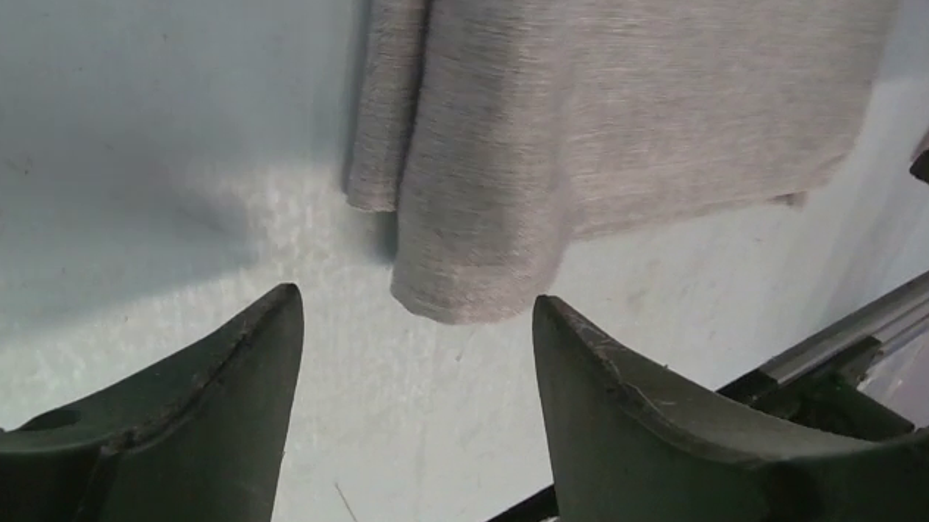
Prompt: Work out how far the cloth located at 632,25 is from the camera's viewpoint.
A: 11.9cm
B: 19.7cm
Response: B

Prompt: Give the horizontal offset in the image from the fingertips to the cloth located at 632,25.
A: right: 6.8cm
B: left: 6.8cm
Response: A

